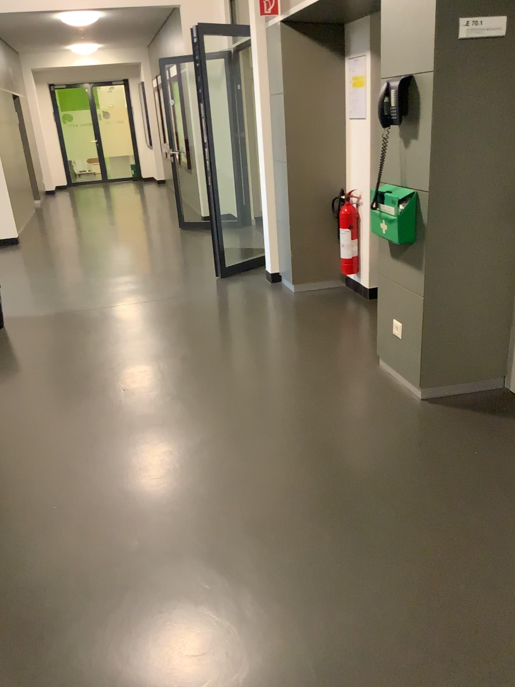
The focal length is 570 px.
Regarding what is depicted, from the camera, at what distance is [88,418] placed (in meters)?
3.09

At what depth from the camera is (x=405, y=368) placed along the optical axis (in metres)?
3.14

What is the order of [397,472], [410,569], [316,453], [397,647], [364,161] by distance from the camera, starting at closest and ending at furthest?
[397,647]
[410,569]
[397,472]
[316,453]
[364,161]

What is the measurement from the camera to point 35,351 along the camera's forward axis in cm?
410

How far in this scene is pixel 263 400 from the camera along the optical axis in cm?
318

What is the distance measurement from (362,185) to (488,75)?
6.28 ft

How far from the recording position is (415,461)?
2525 mm

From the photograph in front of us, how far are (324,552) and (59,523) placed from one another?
1.07 meters

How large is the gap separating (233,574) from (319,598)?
12.3 inches

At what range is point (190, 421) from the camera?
3.01m

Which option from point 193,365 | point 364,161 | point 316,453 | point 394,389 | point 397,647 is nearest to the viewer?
point 397,647

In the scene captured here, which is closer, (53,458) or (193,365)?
(53,458)

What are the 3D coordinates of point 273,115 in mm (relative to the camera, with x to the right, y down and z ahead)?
(139, -1783, 4613)

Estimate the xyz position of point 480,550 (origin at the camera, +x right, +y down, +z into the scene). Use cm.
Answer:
(79, 75, 201)

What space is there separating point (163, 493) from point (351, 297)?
2797 millimetres

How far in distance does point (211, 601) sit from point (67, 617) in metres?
0.47

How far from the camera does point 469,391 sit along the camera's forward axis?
3.04m

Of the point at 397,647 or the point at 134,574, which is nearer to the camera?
the point at 397,647

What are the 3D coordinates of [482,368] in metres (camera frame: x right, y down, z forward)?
(1.20, 0.17, 3.02)

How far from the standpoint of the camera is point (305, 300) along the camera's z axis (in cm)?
477

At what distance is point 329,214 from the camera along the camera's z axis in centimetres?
483

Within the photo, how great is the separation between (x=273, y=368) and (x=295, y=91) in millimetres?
2244
